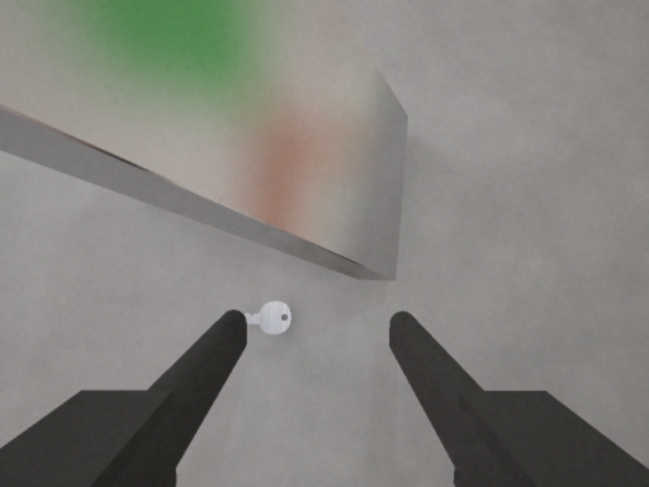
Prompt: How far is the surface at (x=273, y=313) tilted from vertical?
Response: 90 degrees

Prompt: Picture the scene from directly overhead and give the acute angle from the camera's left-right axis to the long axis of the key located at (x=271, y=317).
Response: 1 degree

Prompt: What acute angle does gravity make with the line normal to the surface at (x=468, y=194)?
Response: 0 degrees

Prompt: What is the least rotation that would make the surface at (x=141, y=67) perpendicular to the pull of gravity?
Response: 46 degrees

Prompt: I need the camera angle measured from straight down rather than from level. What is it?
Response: 15 degrees

